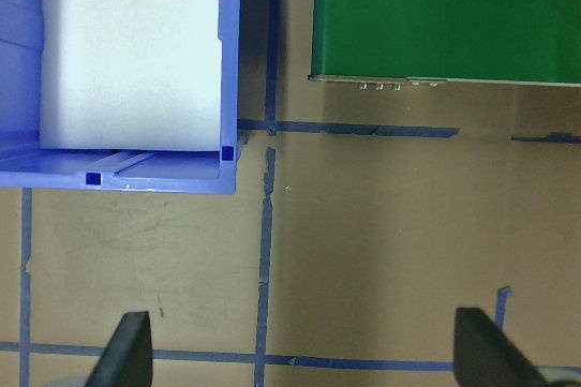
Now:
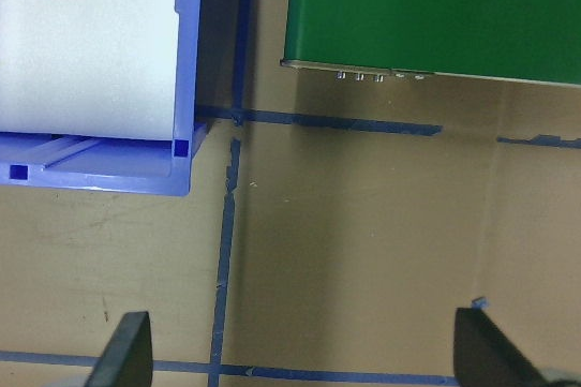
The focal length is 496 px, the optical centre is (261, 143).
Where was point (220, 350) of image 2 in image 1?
[264, 341]
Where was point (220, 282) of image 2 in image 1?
[262, 278]
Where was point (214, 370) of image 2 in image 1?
[260, 360]
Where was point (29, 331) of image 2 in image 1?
[94, 327]
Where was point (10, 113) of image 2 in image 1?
[75, 132]
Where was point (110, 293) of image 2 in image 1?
[164, 291]
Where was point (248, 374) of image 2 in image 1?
[291, 364]
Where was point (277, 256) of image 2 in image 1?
[312, 253]
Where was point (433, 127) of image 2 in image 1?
[451, 129]
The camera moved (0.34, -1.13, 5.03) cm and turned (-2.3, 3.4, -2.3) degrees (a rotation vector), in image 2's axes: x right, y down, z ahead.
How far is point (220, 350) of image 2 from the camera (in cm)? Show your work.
In image 1: (264, 341)
Lens distortion: small
Corrected for the turn = (264, 341) rotated by (2.3, -3.4, 2.3) degrees = (227, 318)
Disparity in y = 318 - 350 = -32 px
Pixels from centre = 318 - 143 = 175 px
Depth = (focal length × move down - pixels from centre × move ahead) / disparity = (496 × (-1.13) - 175 × 5.03) / (-32) = (-560.48 - 880.25) / (-32) = -1440.73 / (-32) = 45.0 cm
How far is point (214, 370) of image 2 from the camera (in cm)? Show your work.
In image 1: (260, 360)
Lens distortion: small
Corrected for the turn = (260, 360) rotated by (2.3, -3.4, 2.3) degrees = (223, 336)
Disparity in y = 336 - 370 = -34 px
Pixels from centre = 336 - 143 = 193 px
Depth = (focal length × move down - pixels from centre × move ahead) / disparity = (496 × (-1.13) - 193 × 5.03) / (-34) = (-560.48 - 970.79) / (-34) = -1531.27 / (-34) = 45.0 cm
